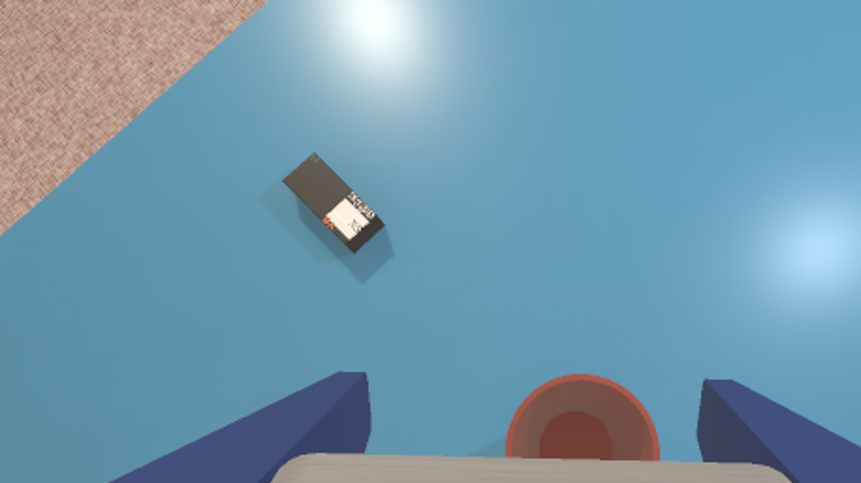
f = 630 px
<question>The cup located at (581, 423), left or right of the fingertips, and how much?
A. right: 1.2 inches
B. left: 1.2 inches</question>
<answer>A</answer>
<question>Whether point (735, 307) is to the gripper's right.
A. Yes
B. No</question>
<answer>A</answer>
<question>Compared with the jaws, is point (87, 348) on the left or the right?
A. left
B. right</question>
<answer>A</answer>
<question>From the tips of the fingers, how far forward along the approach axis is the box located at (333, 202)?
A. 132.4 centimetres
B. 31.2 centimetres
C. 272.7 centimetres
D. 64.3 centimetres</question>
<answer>B</answer>
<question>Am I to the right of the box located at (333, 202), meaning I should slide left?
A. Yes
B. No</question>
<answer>A</answer>
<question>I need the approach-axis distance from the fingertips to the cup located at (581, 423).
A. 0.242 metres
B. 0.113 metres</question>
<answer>A</answer>
